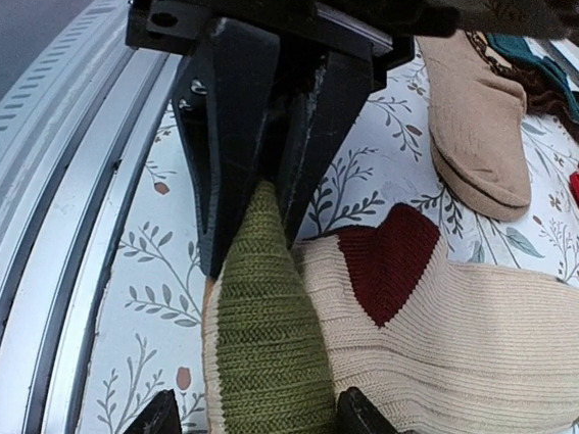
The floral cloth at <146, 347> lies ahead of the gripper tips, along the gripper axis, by 2.8 cm.
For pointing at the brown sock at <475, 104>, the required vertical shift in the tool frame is up.
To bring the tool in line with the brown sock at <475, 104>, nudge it right.
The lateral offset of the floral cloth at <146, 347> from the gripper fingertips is 4.1 cm to the left.
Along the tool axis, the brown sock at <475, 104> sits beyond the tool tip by 17.0 cm.
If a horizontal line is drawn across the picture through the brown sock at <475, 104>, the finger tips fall below it.
